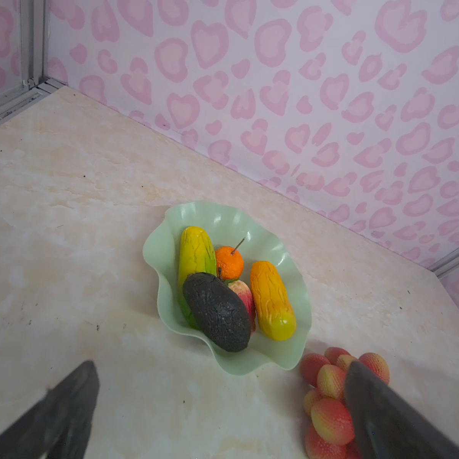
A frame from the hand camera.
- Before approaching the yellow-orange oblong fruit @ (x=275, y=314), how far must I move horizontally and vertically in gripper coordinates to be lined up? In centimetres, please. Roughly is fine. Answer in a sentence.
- You'd move 7 centimeters right and 13 centimeters down.
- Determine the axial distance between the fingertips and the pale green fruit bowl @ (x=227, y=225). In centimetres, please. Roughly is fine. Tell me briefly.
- Approximately 30 centimeters.
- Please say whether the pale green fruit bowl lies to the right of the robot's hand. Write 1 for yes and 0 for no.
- 1
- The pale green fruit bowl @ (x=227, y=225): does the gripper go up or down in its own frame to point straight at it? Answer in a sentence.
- To aim directly at the pale green fruit bowl @ (x=227, y=225), the end effector must shift, in its own frame, down.
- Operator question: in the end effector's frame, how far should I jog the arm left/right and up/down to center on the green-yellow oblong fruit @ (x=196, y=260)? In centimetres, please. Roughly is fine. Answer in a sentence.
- Move the gripper 3 centimeters left and 9 centimeters down.
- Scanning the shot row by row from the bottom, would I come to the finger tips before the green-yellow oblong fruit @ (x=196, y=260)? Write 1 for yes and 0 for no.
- 1.
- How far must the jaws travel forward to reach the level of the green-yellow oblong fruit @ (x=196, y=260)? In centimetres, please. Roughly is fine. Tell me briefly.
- 21 centimeters forward.
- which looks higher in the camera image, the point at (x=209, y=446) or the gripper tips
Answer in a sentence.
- In the camera image, the gripper tips appear higher than the point at (x=209, y=446).
